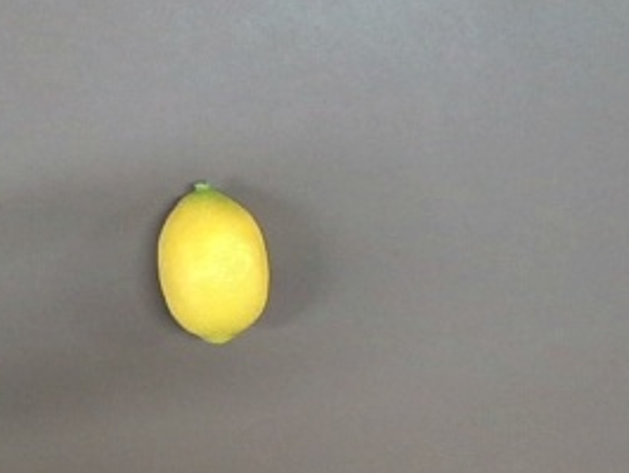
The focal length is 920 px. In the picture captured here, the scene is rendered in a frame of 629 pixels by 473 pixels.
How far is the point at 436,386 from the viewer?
0.594 m

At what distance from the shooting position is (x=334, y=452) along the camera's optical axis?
1.961 ft

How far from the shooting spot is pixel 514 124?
1.854 feet

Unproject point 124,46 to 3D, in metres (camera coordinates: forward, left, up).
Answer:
(0.537, 0.112, 0.111)

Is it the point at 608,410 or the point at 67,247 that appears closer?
the point at 67,247

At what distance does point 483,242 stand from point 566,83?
0.345 feet

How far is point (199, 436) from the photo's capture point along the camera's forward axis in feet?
1.930

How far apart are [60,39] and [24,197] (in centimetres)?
9.7

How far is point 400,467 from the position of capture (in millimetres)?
603

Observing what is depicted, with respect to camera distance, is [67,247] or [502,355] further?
[502,355]

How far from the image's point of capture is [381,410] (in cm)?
59.5

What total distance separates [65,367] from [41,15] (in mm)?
217

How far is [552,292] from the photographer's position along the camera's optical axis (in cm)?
58.8

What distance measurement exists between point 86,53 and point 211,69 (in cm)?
7.4

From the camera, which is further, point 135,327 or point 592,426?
point 592,426

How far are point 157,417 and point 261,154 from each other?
182 millimetres

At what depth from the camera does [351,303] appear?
1.900ft

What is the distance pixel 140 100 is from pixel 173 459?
0.233 meters

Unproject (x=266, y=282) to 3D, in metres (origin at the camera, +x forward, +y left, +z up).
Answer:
(0.519, 0.028, -0.027)

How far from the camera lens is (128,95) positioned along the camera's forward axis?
543 mm

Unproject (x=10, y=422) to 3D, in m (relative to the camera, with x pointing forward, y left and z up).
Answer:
(0.576, 0.198, -0.121)
